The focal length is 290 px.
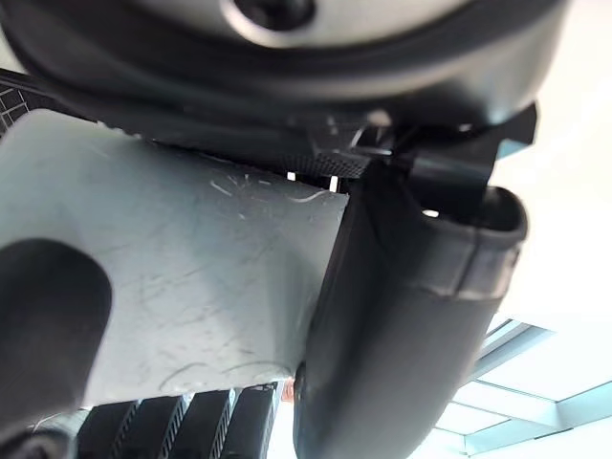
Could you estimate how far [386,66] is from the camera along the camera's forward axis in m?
0.045

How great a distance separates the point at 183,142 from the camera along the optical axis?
0.073 meters

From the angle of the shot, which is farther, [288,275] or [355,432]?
[288,275]

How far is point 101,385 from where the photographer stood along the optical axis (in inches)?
2.84

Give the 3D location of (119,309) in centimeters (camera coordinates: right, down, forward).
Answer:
(-5.1, 1.8, 7.3)

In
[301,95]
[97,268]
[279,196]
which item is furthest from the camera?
[279,196]

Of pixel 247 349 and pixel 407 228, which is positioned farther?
pixel 247 349

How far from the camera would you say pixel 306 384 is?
2.93 inches

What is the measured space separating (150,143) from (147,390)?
66mm

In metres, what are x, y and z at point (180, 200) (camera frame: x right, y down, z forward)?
(-0.039, -0.011, 0.081)

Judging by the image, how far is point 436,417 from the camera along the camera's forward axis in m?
0.066

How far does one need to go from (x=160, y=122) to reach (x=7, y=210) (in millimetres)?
43

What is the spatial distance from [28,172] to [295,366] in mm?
84

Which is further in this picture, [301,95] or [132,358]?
[132,358]

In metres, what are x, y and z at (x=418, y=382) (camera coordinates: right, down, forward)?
(0.020, 0.029, 0.060)

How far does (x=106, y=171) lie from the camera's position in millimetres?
75

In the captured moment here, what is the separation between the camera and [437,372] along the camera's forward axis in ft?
0.194

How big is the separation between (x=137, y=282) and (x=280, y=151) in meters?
0.050

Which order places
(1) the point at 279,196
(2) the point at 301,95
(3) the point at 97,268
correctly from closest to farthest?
(2) the point at 301,95, (3) the point at 97,268, (1) the point at 279,196

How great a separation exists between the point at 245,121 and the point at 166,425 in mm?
96

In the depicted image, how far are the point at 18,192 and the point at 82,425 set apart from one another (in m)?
0.069

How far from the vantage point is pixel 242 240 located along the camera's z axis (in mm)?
86

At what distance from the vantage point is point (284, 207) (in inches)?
3.63
